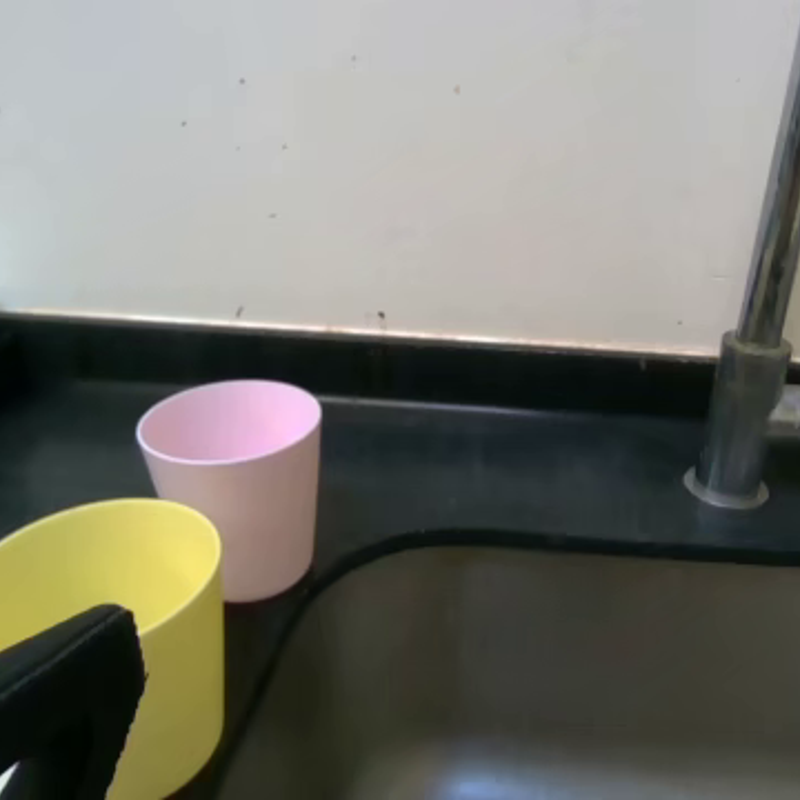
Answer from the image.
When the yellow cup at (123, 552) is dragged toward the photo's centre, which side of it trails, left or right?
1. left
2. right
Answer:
1
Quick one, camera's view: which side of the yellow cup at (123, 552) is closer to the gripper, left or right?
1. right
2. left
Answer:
1
